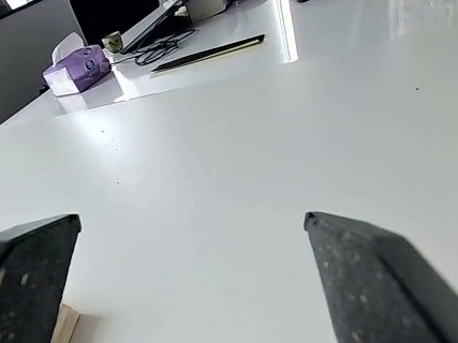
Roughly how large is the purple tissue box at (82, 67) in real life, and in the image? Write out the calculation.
Physical size: about 14.2 cm
Opposite edges: (51, 88), (104, 54)
Size in pixels = sqrt((104 - 51)^2 + (88 - 54)^2) = 63 px
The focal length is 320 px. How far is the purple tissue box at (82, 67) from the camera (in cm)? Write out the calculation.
Depth = focal length * physical size / size in pixels = 320 * 14.2 / 63 = 72.1 cm
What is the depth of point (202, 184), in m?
0.290
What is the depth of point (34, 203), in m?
0.382
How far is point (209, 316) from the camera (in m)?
0.189
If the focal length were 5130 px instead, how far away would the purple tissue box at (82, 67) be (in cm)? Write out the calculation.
Depth = focal length * physical size / size in pixels = 5130 * 14.2 / 63 = 1156.3 cm
